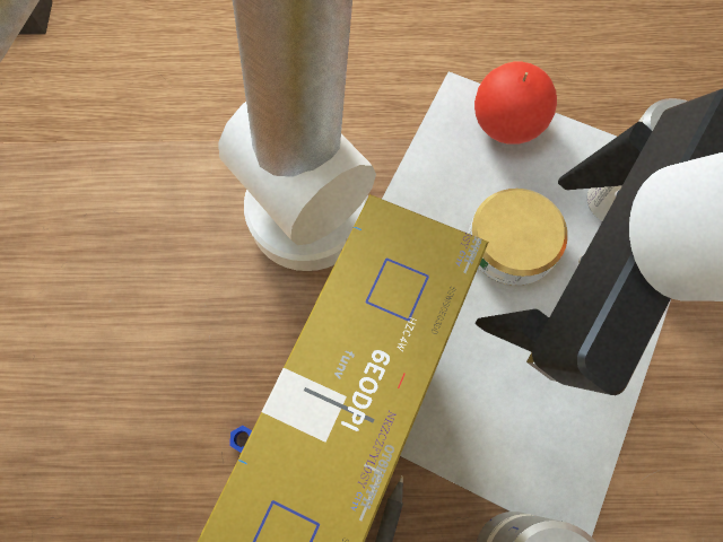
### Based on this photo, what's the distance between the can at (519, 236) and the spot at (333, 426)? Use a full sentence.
The distance separating the can at (519, 236) and the spot at (333, 426) is roughly 34.6 cm.

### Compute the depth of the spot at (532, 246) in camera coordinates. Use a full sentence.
The spot at (532, 246) has a depth from the camera of 52.7 cm.

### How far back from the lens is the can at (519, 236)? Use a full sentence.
Looking through the camera, the can at (519, 236) is about 53.1 cm away.

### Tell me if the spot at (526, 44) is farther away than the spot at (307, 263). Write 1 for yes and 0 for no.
1

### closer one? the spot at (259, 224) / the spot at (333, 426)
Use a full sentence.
Out of the spot at (259, 224) and the spot at (333, 426), closest to the camera is the spot at (333, 426).

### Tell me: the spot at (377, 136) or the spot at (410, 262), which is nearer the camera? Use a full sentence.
Of the spot at (377, 136) and the spot at (410, 262), the camera is closer to the spot at (410, 262).

